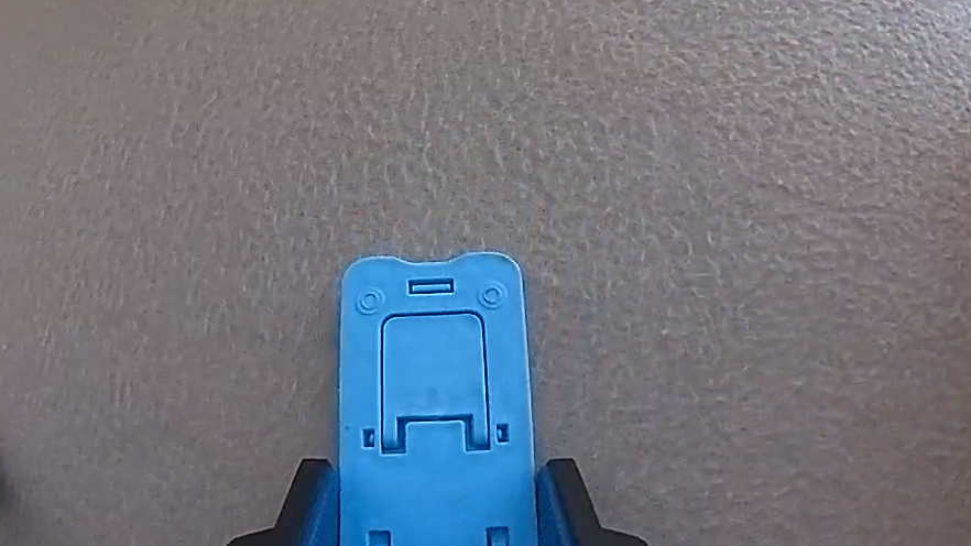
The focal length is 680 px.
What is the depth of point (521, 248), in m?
0.143
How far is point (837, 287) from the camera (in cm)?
12.8
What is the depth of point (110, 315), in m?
0.157
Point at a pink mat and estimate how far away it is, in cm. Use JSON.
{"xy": [652, 68], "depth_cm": 15.0}
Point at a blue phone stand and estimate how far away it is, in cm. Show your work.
Position in the image: (434, 421)
Opposite edges: (337, 456), (535, 448)
Size in pixels = √((535 - 337)² + (456 - 448)²) = 198 px
Actual size ≈ 3.7 cm
Distance from the camera = focal length × actual size / size in pixels = 680 × 3.7 / 198 = 12.7 cm
